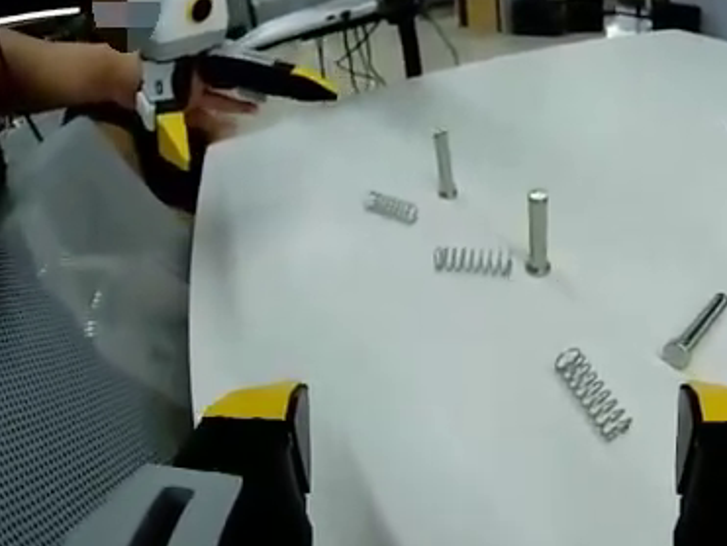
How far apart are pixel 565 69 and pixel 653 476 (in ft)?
2.161

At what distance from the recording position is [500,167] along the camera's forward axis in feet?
1.199

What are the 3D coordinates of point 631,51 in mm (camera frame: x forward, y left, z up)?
(631, -532, 453)

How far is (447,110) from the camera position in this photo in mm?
515

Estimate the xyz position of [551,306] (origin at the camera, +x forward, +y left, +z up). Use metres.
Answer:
(0.226, -0.109, -0.022)

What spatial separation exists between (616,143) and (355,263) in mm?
290

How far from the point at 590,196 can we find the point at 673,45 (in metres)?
0.750

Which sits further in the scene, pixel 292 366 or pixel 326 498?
pixel 292 366

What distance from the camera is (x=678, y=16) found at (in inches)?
112.75

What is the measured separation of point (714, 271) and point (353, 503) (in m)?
0.253

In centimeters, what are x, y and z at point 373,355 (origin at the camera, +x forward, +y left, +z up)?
(23.7, -0.4, -4.7)

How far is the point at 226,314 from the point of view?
0.981 ft

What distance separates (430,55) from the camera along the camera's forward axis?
379.7 centimetres

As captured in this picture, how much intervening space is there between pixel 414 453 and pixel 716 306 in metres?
0.185

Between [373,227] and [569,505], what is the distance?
0.821ft

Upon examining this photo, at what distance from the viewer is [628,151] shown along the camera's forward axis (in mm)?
332

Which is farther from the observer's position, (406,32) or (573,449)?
(406,32)

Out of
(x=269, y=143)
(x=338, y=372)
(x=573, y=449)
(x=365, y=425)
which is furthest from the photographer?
(x=269, y=143)

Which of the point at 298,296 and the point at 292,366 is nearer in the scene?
the point at 292,366

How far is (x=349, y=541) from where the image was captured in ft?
0.518

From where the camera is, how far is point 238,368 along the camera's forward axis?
0.836 ft

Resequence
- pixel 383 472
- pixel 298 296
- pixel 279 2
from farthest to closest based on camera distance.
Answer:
pixel 279 2 > pixel 298 296 > pixel 383 472

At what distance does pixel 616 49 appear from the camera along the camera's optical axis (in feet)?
2.140
